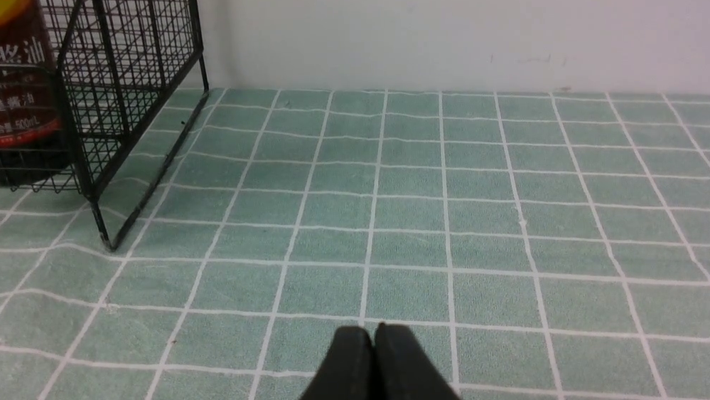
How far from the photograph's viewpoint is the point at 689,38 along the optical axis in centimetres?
53.9

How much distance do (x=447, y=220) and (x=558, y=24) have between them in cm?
22.9

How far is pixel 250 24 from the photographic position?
0.559 meters

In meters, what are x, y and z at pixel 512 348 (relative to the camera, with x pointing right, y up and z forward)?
(0.080, -0.075, 0.327)

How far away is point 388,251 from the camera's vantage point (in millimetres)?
393

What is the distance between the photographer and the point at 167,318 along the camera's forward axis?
0.346 metres

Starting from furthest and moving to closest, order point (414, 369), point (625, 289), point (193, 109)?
point (193, 109), point (625, 289), point (414, 369)

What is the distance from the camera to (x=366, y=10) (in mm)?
544

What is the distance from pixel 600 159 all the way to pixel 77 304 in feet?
1.207

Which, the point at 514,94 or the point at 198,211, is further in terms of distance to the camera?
the point at 514,94

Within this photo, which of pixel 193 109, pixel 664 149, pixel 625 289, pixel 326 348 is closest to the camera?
pixel 326 348

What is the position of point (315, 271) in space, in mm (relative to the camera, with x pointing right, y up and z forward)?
(-23, -42, 378)

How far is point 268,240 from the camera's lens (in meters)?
0.401

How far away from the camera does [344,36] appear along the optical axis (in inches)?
22.03

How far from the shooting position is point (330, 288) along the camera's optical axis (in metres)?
0.364

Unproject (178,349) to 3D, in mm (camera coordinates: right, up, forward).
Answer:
(-90, -76, 327)

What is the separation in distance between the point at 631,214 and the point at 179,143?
33.1 cm

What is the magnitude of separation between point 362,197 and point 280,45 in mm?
198

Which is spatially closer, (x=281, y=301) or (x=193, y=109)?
(x=281, y=301)

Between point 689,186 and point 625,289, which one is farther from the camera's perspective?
point 689,186

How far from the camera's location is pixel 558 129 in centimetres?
52.0

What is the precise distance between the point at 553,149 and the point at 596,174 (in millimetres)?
42

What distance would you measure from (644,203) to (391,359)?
385 mm
